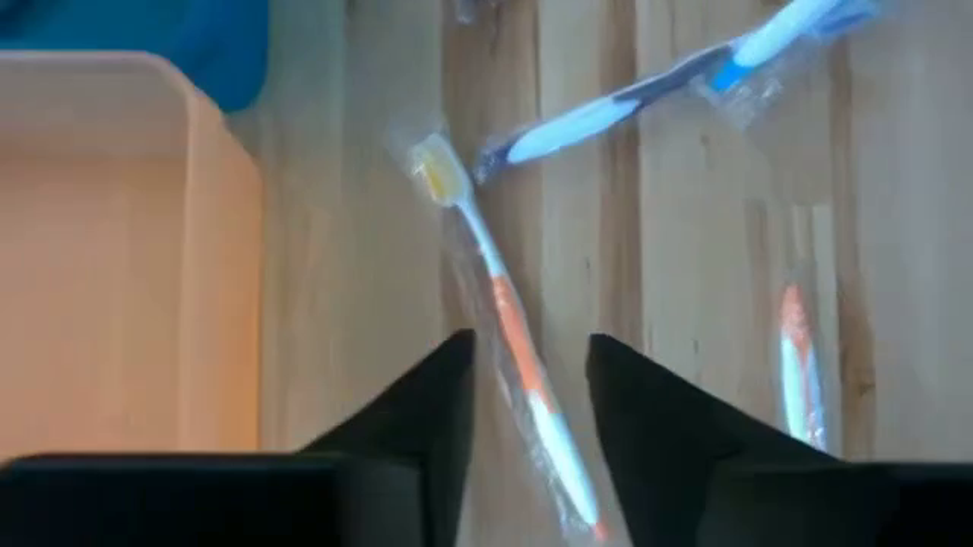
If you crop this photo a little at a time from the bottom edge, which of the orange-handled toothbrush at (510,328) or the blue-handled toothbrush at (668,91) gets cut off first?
The orange-handled toothbrush.
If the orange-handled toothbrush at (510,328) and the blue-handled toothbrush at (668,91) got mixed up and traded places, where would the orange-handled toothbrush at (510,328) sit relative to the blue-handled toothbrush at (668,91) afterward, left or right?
Right.
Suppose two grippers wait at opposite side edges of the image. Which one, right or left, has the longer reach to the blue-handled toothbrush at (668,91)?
Left.
